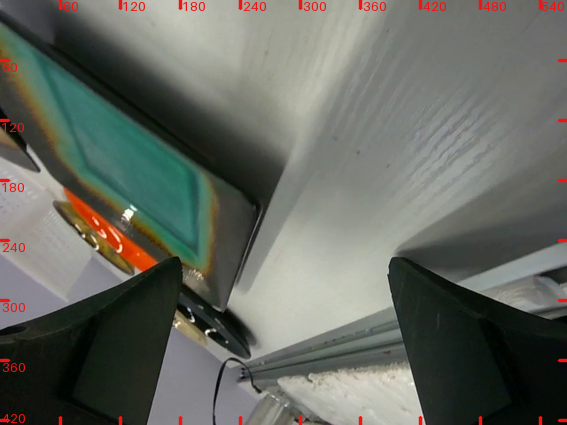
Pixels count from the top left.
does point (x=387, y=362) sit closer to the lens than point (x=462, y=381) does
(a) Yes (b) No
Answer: b
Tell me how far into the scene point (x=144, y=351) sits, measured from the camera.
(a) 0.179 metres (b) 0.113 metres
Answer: b
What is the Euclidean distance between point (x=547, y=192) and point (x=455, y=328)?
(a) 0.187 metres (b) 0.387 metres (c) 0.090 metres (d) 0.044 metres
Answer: d
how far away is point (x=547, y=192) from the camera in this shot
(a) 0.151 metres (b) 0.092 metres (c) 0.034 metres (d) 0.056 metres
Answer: b
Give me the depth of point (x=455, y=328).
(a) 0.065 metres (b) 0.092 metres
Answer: b
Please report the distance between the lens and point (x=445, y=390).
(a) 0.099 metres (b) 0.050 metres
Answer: a
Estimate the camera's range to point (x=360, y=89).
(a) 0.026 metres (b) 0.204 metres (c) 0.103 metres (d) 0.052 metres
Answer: c
